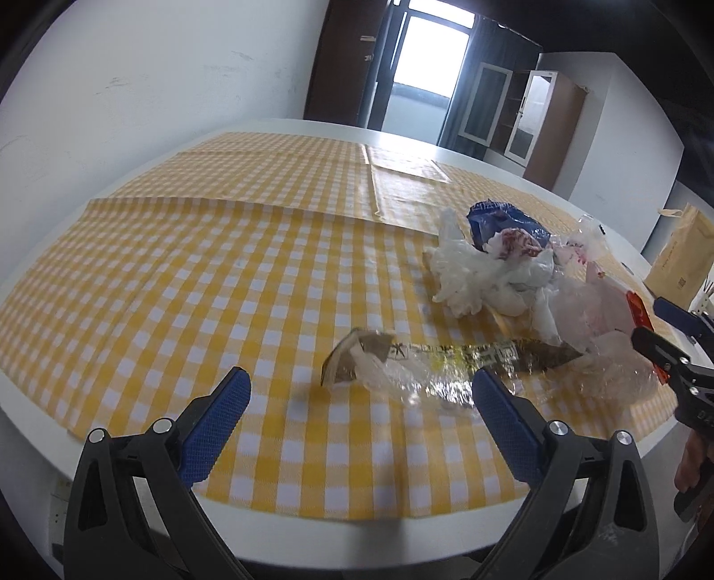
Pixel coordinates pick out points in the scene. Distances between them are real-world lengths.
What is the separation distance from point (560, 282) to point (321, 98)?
237.1 cm

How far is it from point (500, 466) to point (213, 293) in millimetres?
215

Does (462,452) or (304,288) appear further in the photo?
(304,288)

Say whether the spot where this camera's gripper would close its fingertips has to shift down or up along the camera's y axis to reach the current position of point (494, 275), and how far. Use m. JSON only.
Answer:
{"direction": "up", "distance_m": 0.050}

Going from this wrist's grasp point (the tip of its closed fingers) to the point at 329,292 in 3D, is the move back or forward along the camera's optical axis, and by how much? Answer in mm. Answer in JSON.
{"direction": "forward", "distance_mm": 69}

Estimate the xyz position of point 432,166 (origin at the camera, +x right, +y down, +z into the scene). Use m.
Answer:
(0.185, -0.331, 0.628)

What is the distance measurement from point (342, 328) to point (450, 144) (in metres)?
3.471

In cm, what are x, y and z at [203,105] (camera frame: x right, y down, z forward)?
(-46.3, -56.4, 56.7)

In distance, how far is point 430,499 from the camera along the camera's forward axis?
0.338 feet

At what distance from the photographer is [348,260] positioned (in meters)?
0.236

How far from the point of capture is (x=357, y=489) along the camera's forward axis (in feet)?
0.337

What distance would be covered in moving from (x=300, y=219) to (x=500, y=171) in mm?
1061

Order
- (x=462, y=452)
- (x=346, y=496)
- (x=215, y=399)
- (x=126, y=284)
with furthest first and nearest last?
1. (x=126, y=284)
2. (x=462, y=452)
3. (x=346, y=496)
4. (x=215, y=399)

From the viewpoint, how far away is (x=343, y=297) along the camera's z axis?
0.654 feet

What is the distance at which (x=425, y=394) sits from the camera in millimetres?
150

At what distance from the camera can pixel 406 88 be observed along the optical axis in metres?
2.713

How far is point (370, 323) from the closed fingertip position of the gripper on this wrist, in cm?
5.6

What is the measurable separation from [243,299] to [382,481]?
142 millimetres

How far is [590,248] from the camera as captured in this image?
18.6cm

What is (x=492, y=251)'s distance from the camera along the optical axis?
0.187 meters

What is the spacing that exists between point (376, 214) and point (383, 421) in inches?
9.70

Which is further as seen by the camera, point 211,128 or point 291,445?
point 211,128

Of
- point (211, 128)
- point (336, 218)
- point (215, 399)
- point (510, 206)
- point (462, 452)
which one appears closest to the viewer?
point (215, 399)

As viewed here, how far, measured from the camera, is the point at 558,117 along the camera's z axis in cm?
158.4

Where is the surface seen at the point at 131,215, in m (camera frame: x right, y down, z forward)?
(-0.267, -0.094, 0.227)

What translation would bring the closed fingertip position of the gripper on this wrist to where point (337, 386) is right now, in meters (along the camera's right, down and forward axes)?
(-0.012, 0.015, 0.014)
